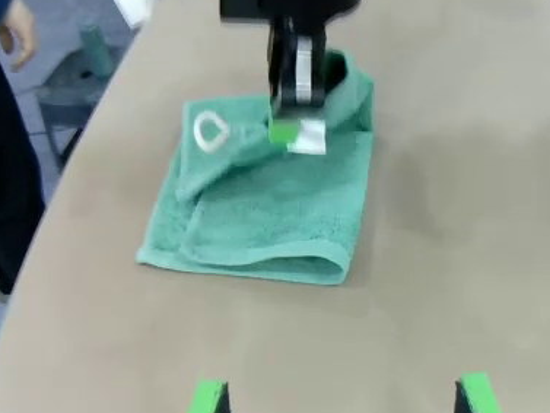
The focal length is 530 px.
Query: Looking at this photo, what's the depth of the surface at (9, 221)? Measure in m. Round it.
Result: The camera sees the surface at (9, 221) at a depth of 1.05 meters.
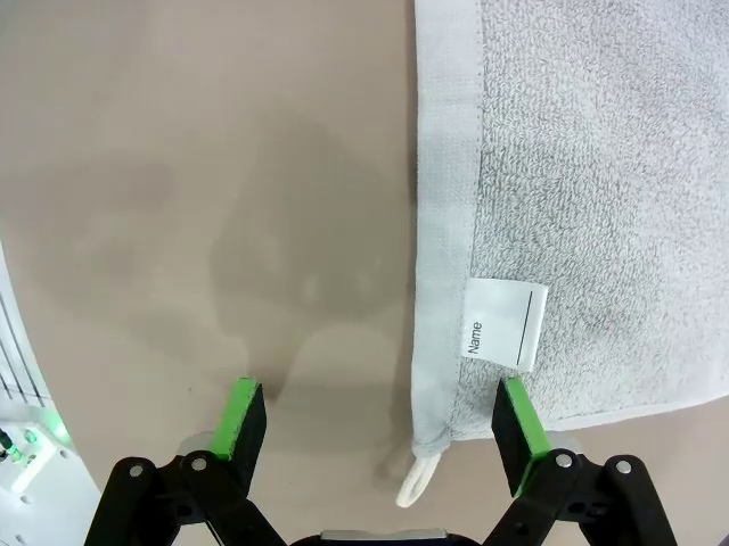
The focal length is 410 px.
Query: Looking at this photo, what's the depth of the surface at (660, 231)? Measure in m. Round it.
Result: The camera sees the surface at (660, 231) at a depth of 0.13 meters.
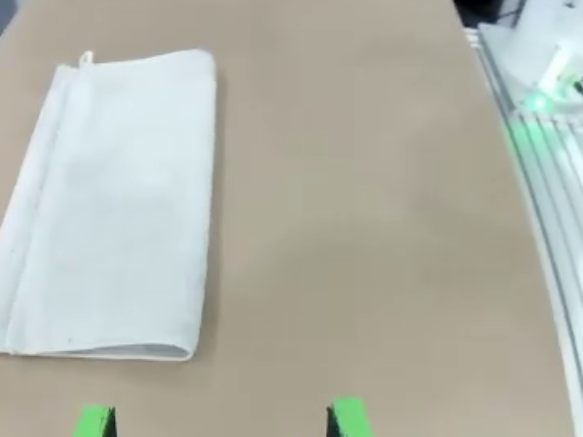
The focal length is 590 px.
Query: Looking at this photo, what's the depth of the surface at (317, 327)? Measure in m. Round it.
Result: The camera sees the surface at (317, 327) at a depth of 0.44 meters.
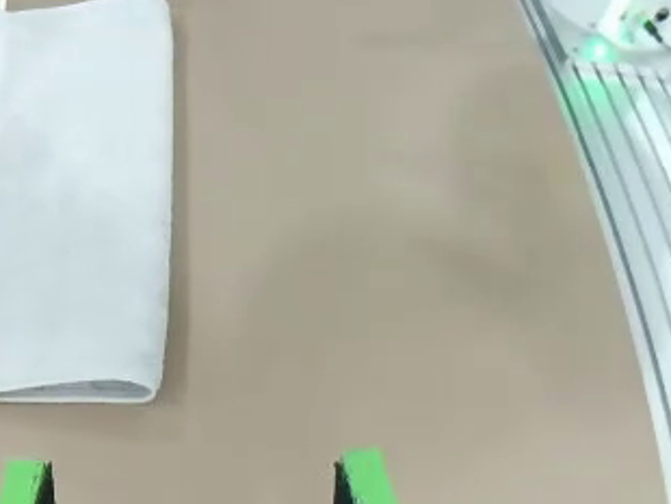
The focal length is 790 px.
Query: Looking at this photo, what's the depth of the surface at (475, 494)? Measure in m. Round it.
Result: The camera sees the surface at (475, 494) at a depth of 0.40 meters.
